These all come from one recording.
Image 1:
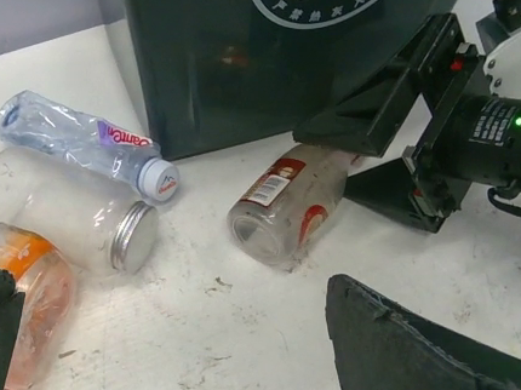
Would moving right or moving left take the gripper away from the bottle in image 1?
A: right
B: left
A

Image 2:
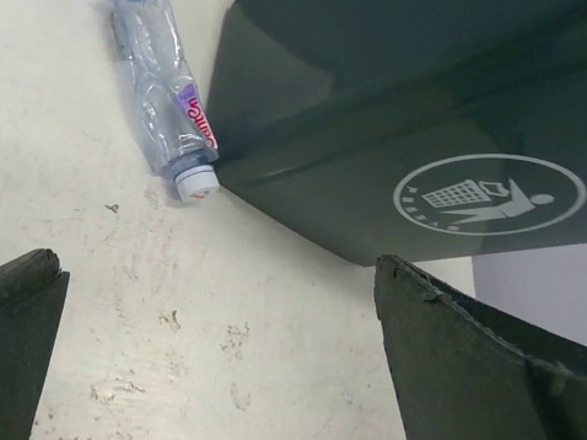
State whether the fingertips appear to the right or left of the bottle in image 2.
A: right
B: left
A

